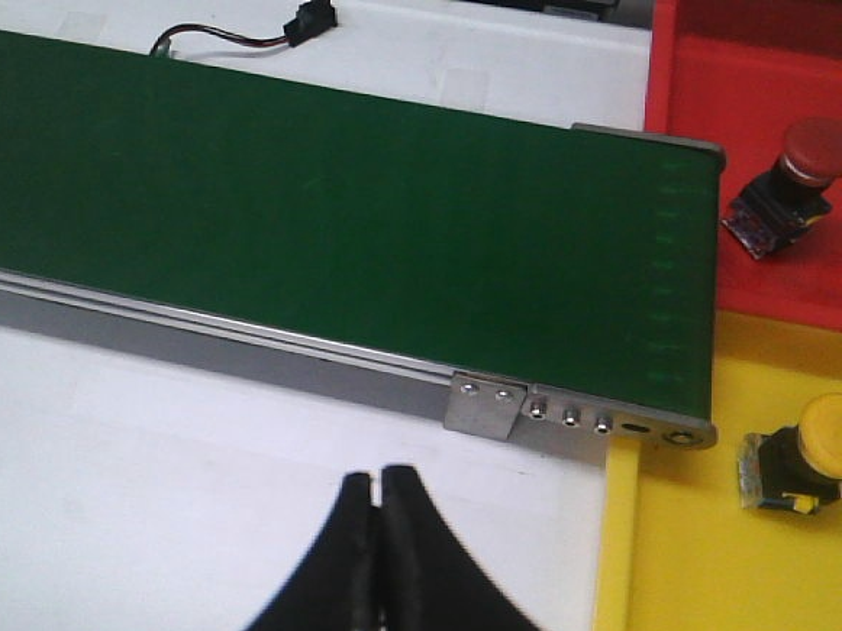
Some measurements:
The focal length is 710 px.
Give me the fingertip distance to the yellow button.
A: 54.1 cm
B: 11.4 cm
C: 24.8 cm
D: 117.9 cm
C: 24.8 cm
Give the up/down error between the gripper's forward axis and the yellow tray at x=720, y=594, measured in the wrist camera view.
A: down by 15.8 cm
B: up by 15.8 cm
A: down by 15.8 cm
Check whether the yellow tray lies right of the TCP.
A: Yes
B: No
A: Yes
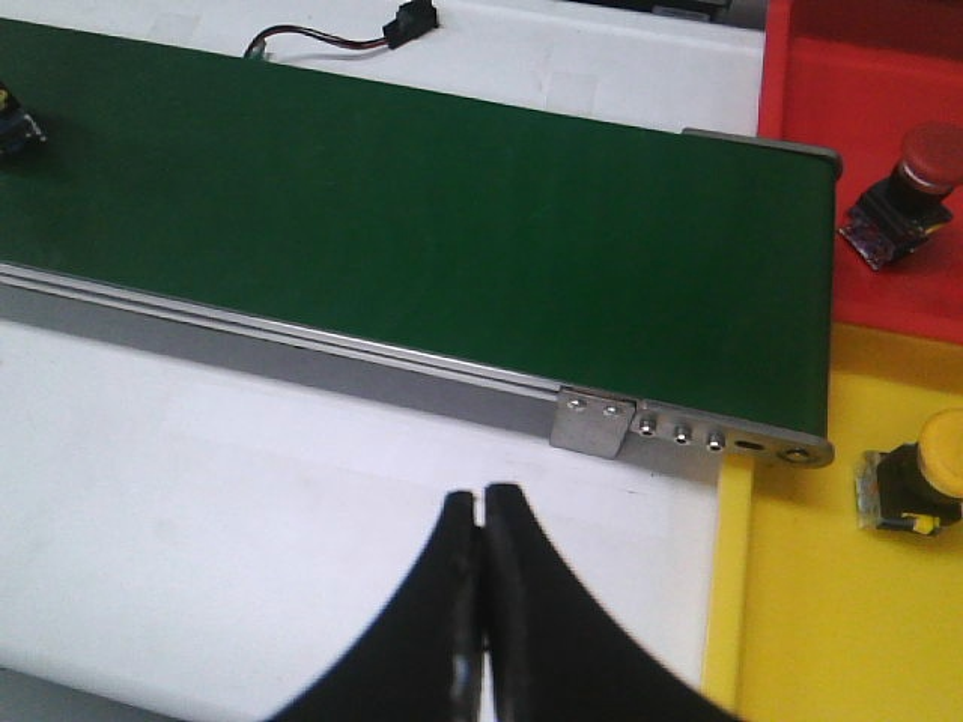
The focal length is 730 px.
Give me the fingertip distance to the yellow button at x=941, y=436.
A: 15.8 cm
B: 10.0 cm
C: 39.0 cm
D: 24.8 cm
D: 24.8 cm
Give the up/down error between the gripper's forward axis and the yellow tray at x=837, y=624, measured in the wrist camera view.
A: down by 16.0 cm
B: up by 16.0 cm
A: down by 16.0 cm
Check whether the yellow tray lies right of the TCP.
A: Yes
B: No
A: Yes
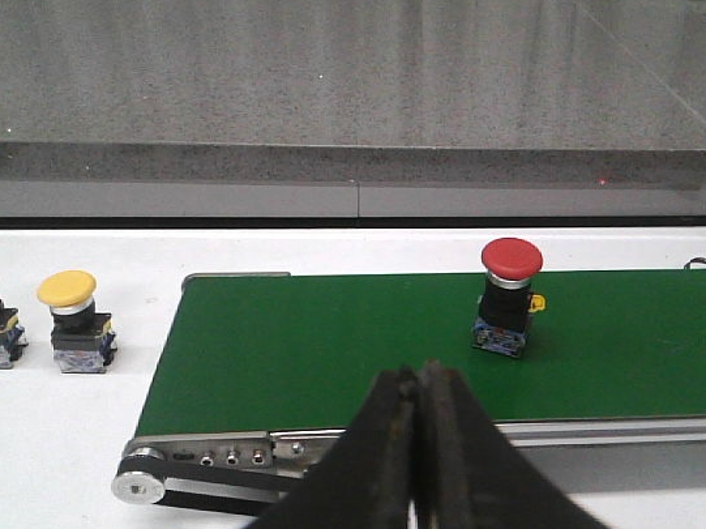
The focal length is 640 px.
Give me the fingertip distance to the red button at x=512, y=257.
A: 6.2 cm
B: 10.5 cm
C: 29.7 cm
D: 17.6 cm
C: 29.7 cm
Check whether the yellow button at x=68, y=288 lies right of the TCP.
A: Yes
B: No
B: No
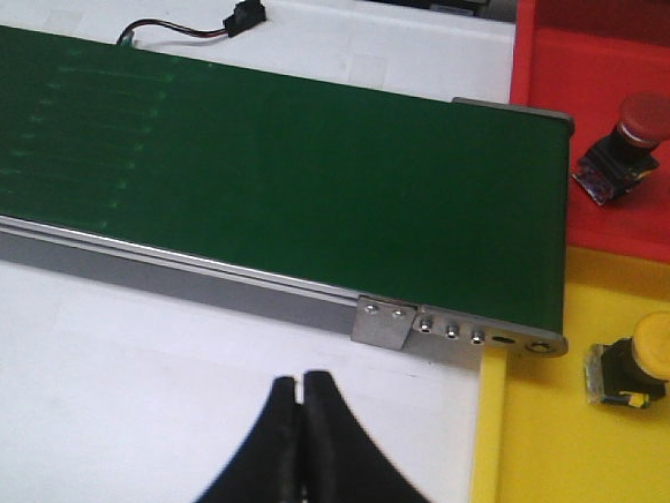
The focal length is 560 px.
Give me the fingertip distance to the yellow button.
A: 13.9 cm
B: 25.0 cm
C: 45.0 cm
D: 7.7 cm
B: 25.0 cm
